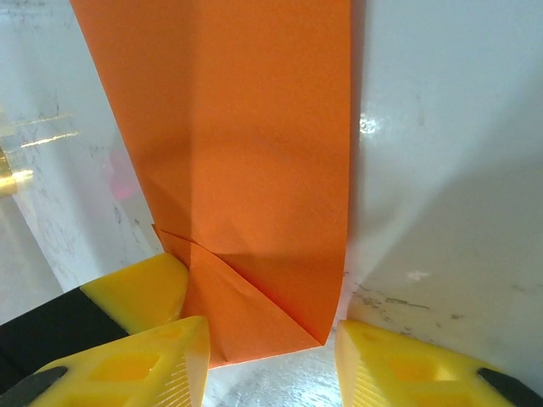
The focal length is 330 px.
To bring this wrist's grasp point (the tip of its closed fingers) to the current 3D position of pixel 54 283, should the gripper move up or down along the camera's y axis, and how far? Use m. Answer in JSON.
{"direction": "down", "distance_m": 0.105}

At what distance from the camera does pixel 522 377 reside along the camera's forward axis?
6.2 centimetres

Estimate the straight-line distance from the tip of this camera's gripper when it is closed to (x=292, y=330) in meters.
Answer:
0.01

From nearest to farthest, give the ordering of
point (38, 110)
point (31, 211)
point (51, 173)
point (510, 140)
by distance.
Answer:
point (510, 140)
point (38, 110)
point (51, 173)
point (31, 211)

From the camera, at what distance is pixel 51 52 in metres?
0.16

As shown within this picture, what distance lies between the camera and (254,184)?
92mm

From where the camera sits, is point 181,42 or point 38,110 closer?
point 181,42

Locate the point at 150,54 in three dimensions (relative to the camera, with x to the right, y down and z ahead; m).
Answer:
(-0.037, -0.046, 0.101)

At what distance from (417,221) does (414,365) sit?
0.03m

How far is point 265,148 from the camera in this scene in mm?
84

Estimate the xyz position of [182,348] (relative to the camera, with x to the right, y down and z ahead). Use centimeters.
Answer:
(-1.9, 3.1, 7.2)

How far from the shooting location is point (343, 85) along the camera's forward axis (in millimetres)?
64

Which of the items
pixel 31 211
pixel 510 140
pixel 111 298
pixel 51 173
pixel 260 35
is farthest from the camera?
pixel 31 211

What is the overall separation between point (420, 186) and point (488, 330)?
0.03 meters

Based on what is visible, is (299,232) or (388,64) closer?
(388,64)

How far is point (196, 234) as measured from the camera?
12.4 centimetres

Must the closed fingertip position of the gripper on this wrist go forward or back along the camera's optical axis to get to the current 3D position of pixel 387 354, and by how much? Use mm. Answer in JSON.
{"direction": "back", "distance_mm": 23}

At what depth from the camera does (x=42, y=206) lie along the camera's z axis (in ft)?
1.20

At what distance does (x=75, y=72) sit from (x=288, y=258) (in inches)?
5.32

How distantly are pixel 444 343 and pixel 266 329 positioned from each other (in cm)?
6.0

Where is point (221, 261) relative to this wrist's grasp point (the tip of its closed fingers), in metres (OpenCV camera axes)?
(-0.019, -0.016, 0.027)

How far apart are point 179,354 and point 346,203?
0.05 meters

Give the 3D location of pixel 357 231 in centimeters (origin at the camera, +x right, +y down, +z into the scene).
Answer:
(2.0, 0.6, 7.6)

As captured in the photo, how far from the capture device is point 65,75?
0.16 meters

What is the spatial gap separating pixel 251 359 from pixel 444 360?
0.261 feet

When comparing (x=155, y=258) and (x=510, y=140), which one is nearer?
(x=510, y=140)

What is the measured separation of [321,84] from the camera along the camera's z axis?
0.07 metres
